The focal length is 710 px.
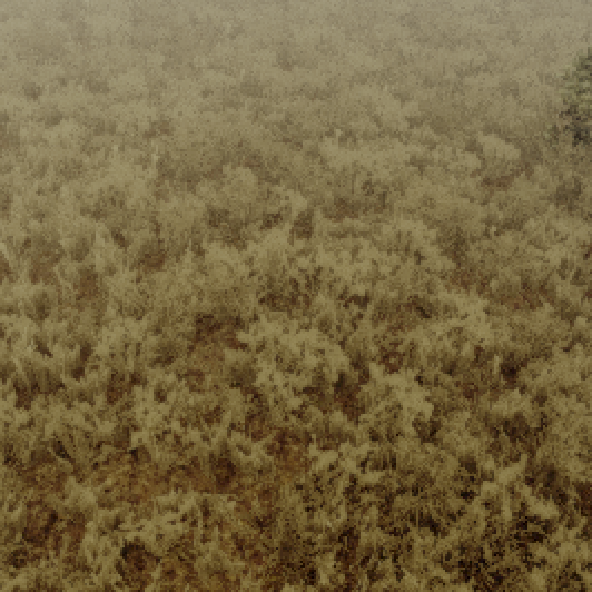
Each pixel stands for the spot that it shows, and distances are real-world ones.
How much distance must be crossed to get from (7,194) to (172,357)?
3152 mm

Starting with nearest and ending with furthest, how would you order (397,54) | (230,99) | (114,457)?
(114,457) < (230,99) < (397,54)

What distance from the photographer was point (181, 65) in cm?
994

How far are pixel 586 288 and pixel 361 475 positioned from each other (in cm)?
338

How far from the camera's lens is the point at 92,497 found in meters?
5.30

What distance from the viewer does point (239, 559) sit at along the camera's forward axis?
5.34 meters

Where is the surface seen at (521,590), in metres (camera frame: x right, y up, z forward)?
(1.42, -1.79, 5.06)

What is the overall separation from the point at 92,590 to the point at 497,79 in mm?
8668

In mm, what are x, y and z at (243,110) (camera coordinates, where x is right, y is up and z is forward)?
(-701, 2513, 9199)

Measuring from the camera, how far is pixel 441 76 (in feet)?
35.0

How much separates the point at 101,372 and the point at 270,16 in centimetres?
762

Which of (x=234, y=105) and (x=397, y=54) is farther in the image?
(x=397, y=54)

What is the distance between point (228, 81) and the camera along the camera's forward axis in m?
9.68

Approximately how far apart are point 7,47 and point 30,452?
22.7 feet

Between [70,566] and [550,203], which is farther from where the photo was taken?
[550,203]

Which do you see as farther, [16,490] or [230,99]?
[230,99]

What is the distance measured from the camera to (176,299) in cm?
648

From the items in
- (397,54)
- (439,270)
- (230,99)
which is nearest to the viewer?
(439,270)

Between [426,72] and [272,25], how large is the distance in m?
2.79

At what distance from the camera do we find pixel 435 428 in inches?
247

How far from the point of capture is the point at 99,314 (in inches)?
266

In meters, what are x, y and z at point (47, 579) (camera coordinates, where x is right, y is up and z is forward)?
(-1.60, -1.75, 5.00)

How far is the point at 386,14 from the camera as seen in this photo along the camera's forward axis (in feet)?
40.0
